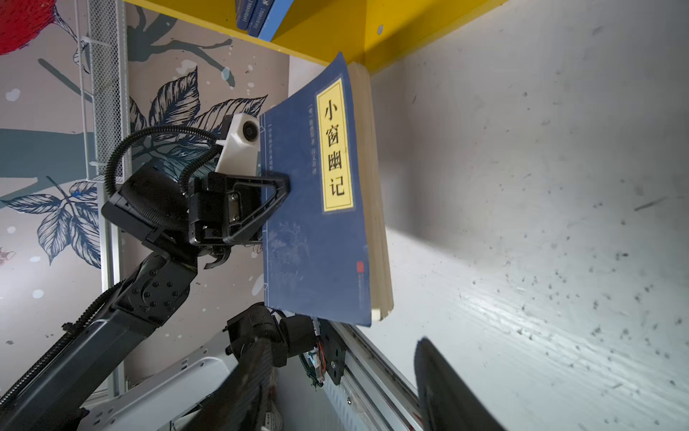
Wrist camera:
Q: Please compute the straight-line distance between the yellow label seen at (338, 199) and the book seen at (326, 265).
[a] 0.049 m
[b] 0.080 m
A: [a] 0.049 m
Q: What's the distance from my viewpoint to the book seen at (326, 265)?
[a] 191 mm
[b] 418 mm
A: [a] 191 mm
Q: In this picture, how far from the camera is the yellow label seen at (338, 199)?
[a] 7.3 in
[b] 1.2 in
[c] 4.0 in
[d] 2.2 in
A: [a] 7.3 in
